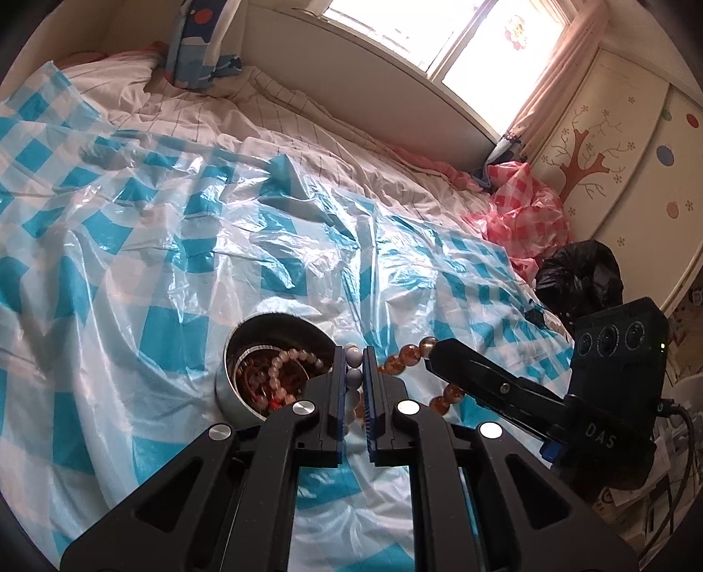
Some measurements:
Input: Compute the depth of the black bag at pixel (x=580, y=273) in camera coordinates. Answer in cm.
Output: 76.3 centimeters
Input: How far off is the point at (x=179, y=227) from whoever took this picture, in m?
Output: 0.266 meters
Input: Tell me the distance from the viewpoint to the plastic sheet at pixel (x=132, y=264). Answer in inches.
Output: 7.7 inches
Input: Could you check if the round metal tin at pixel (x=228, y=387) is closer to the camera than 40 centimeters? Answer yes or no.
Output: Yes
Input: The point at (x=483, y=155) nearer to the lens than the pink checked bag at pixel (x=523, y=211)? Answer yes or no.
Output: No
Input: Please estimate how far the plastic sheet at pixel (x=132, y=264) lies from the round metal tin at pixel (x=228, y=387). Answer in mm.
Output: 162 millimeters
